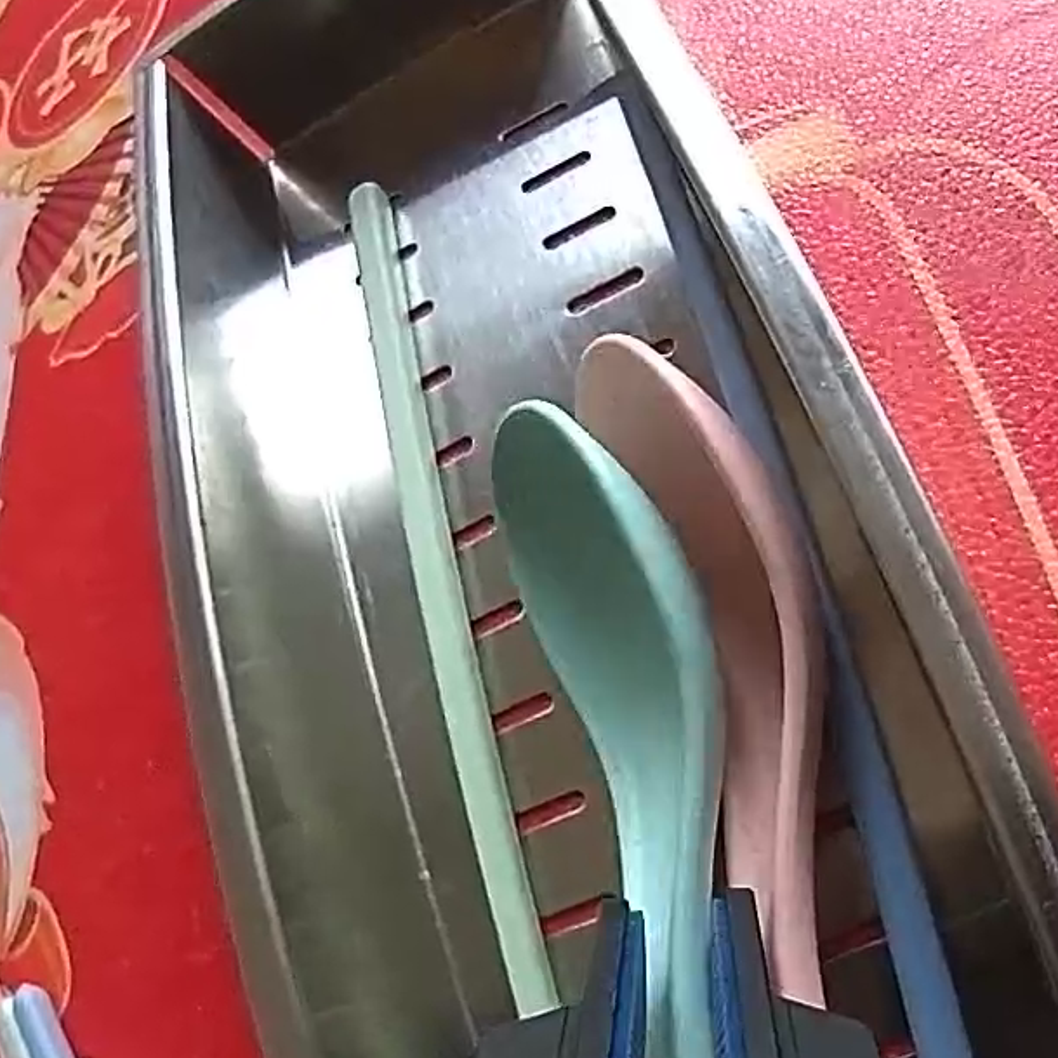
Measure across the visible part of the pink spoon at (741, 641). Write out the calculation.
Physical span ≈ 6.7 cm
Edge pixels: (650, 349), (818, 885)
Span in pixels = √((818 − 650)² + (885 − 349)²) = 562 px
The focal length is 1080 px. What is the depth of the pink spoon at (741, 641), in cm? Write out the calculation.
Distance = focal length × physical span / span in pixels = 1080 × 6.7 / 562 = 12.9 cm
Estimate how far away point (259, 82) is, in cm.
19.2
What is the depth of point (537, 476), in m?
0.14
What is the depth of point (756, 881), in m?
0.12
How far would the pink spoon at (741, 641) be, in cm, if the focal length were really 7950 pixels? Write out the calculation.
Distance = focal length × physical span / span in pixels = 7950 × 6.7 / 562 = 94.8 cm
